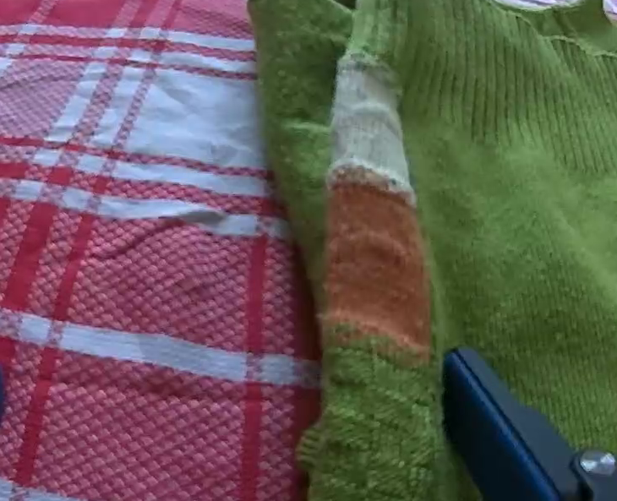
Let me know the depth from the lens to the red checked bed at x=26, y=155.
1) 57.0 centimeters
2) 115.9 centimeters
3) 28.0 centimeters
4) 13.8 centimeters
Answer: 4
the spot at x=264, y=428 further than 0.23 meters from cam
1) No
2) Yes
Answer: 1
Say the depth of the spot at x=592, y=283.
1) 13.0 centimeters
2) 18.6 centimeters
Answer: 1
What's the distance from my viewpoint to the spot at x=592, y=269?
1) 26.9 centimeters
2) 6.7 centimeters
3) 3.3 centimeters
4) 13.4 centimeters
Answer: 4
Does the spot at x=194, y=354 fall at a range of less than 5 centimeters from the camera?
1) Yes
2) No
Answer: 2
